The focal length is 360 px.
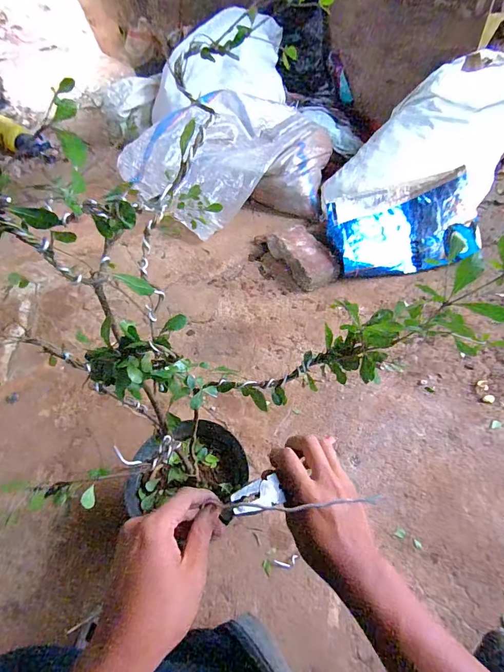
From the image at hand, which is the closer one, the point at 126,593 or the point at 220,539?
the point at 126,593

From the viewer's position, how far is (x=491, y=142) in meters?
0.916

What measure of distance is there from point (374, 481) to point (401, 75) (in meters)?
1.273

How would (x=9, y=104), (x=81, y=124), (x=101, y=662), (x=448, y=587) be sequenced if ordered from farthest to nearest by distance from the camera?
(x=9, y=104) > (x=81, y=124) > (x=448, y=587) > (x=101, y=662)

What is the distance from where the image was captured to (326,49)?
1.294m

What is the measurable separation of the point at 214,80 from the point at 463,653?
151.9cm

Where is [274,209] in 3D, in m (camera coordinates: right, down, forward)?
(0.072, -0.398, 1.147)

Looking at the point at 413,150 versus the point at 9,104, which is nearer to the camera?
the point at 413,150

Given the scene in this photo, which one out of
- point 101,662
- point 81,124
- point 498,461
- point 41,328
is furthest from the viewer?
point 81,124

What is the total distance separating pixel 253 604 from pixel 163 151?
107.5 cm

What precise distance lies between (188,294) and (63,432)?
0.427 m

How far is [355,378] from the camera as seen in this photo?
751 millimetres

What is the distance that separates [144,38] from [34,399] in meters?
1.643

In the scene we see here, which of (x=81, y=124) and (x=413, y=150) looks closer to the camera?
(x=413, y=150)

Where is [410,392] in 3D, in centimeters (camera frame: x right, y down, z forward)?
(31.8, 11.3, 73.2)

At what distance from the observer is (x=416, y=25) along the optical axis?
1096mm

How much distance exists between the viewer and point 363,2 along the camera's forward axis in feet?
3.799

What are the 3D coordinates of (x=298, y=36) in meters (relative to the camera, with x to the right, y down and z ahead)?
(0.166, -1.071, 1.303)

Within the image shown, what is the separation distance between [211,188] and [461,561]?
3.267 ft

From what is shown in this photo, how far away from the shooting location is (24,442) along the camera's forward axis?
68.9cm

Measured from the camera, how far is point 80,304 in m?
0.947

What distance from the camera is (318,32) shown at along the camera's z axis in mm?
1274

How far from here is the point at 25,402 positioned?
2.496 ft
